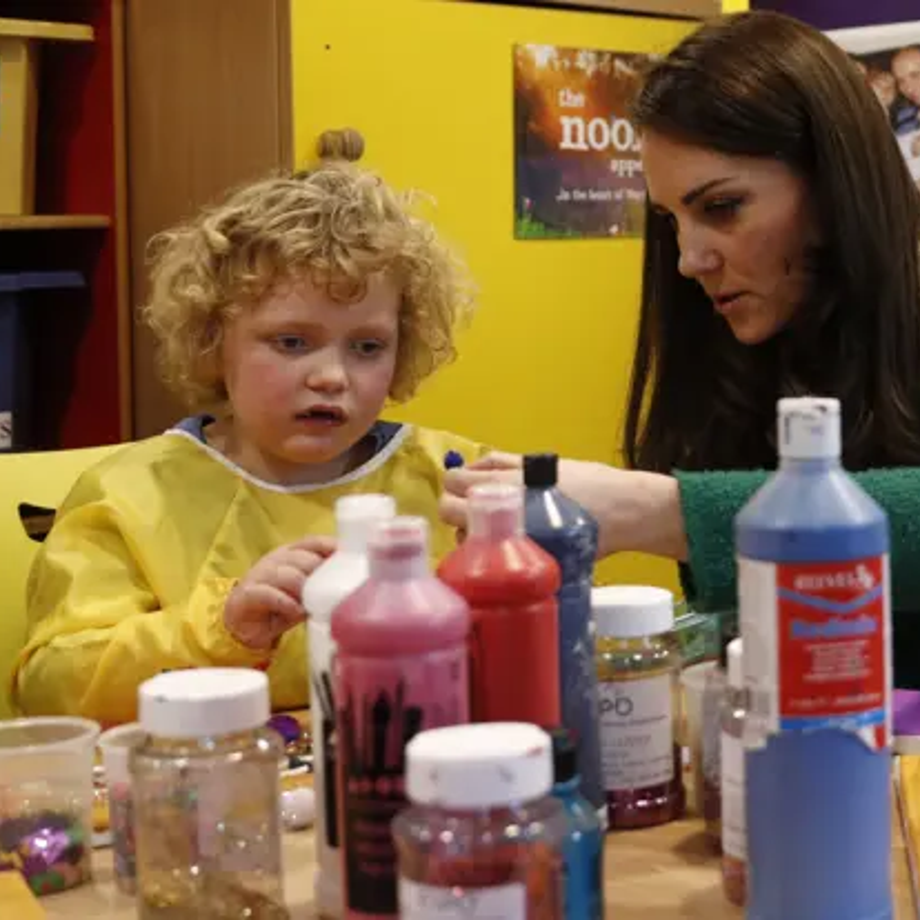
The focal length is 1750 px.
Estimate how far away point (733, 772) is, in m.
1.045
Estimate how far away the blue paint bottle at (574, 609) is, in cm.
103.9
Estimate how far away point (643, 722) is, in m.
1.175
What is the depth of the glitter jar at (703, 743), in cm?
119.8
